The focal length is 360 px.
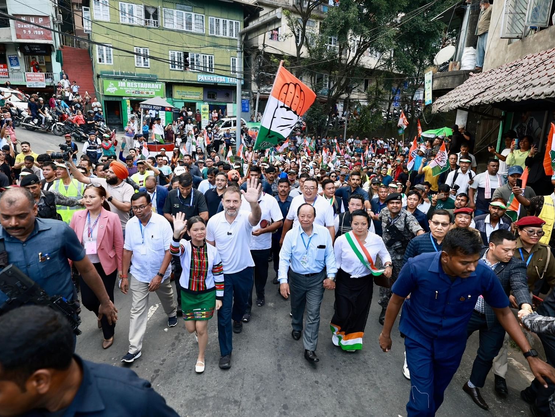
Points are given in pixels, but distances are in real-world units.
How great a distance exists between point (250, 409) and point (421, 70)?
2493 cm

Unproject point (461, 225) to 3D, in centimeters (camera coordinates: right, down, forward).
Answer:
(232, 22, 449)

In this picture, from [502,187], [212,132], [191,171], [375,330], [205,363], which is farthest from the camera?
[212,132]

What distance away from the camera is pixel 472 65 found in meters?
11.8

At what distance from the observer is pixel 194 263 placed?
3978mm

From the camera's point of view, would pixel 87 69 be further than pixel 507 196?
Yes

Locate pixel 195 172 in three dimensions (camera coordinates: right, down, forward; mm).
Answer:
(-2185, -960, 9926)

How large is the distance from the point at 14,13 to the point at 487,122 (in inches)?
1298

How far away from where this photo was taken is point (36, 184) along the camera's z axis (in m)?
5.10

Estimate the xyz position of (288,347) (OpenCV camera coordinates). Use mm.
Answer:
(145, 1753, 4600)

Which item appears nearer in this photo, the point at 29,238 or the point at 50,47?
the point at 29,238

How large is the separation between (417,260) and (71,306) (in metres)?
2.86

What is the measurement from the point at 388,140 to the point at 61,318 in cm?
2998

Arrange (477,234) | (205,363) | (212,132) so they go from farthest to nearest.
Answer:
(212,132) > (205,363) > (477,234)

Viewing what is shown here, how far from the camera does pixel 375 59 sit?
114ft

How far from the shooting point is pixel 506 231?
3.51m

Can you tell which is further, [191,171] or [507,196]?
[191,171]

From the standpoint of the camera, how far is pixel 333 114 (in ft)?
102

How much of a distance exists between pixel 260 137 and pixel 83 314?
3.99 meters

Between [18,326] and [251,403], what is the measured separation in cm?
282

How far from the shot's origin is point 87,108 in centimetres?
2727

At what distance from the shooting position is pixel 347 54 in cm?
2487

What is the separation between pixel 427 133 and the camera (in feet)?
46.0
